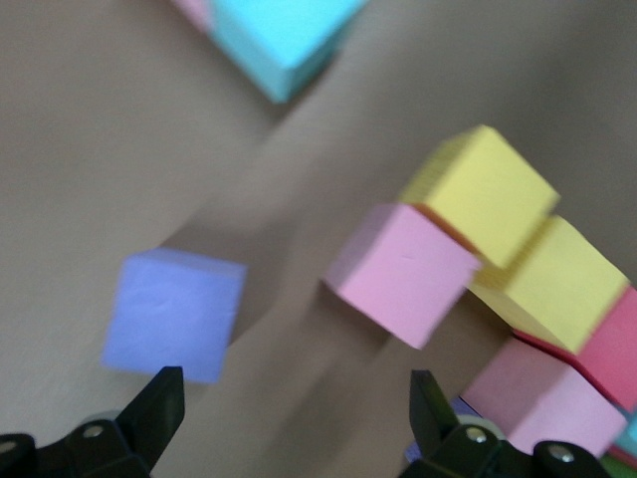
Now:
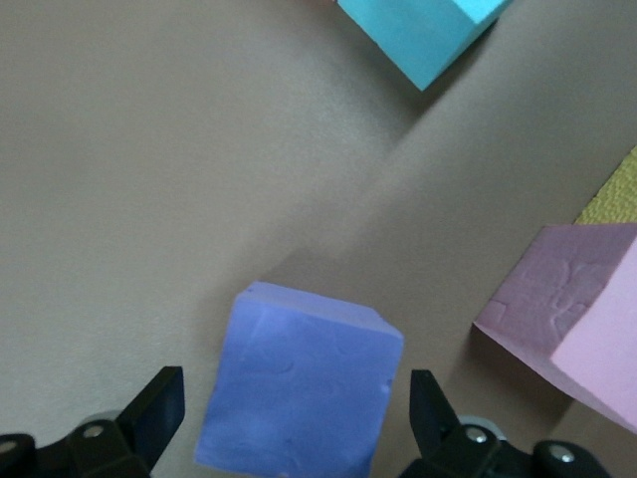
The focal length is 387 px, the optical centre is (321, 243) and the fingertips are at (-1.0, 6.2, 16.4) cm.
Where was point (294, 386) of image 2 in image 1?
[168, 313]
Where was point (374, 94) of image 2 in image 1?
[241, 105]
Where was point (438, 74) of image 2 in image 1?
[286, 93]
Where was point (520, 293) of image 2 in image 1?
[347, 253]
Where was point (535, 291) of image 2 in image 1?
[354, 251]
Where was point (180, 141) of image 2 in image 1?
[93, 140]
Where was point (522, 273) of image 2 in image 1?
[352, 239]
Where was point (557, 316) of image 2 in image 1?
[354, 266]
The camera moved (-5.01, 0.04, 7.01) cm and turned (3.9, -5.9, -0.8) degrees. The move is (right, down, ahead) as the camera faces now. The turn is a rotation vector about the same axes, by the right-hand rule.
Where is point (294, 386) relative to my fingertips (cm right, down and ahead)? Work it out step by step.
Same point in image 1: (168, 313)
Lens distortion: small
With the camera's turn undone = (168, 313) rotated by (-3.9, 5.9, 0.8) degrees = (210, 336)
Disparity in x = 210 - 294 = -84 px
Pixels from centre = 210 - 321 = -111 px
Depth = (focal length × move right - pixels from centre × move ahead) / disparity = (387 × (-5.01) - (-111) × 7.01) / (-84) = (-1938.87 - (-778.11)) / (-84) = -1160.76 / (-84) = 13.8 cm
Right of the camera = (x - centre x) × depth / focal length = (294 - 321) × 13.8 / 387 = -1.0 cm
Down from the camera = (y - centre y) × depth / focal length = (386 - 243) × 13.8 / 387 = 5.1 cm
From the fingertips = (right, down, depth) - fingertips = (-1.0, 5.1, 13.8) - (-1.0, 6.2, 16.4) = (0.0, -1.1, -2.6) cm
Is that point where the fingertips would close? maybe
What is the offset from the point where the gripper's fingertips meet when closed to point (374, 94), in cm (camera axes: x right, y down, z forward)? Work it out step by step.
Same point in image 1: (241, 105)
Lens distortion: small
With the camera's turn undone = (241, 105) rotated by (-3.9, 5.9, 0.8) degrees = (285, 135)
Disparity in x = 285 - 374 = -89 px
Pixels from centre = 285 - 321 = -36 px
Depth = (focal length × move right - pixels from centre × move ahead) / disparity = (387 × (-5.01) - (-36) × 7.01) / (-89) = (-1938.87 - (-252.36)) / (-89) = -1686.51 / (-89) = 18.9 cm
Right of the camera = (x - centre x) × depth / focal length = (374 - 321) × 18.9 / 387 = 2.6 cm
Down from the camera = (y - centre y) × depth / focal length = (94 - 243) × 18.9 / 387 = -7.3 cm
From the fingertips = (right, down, depth) - fingertips = (2.6, -7.3, 18.9) - (-1.0, 6.2, 16.4) = (3.6, -13.5, 2.5) cm
Is that point where the fingertips would close? no
